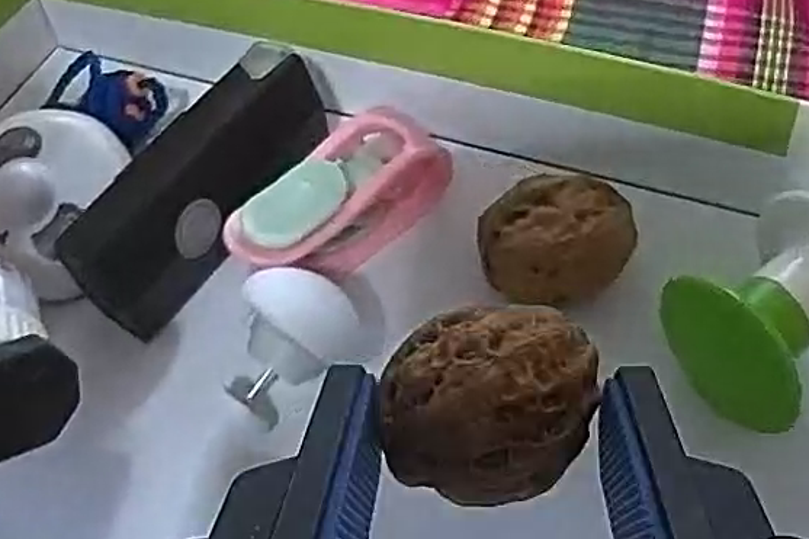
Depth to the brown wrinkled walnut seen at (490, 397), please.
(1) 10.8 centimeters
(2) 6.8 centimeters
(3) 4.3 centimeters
1
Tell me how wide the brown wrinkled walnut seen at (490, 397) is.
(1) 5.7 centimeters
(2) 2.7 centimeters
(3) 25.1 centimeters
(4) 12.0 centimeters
2
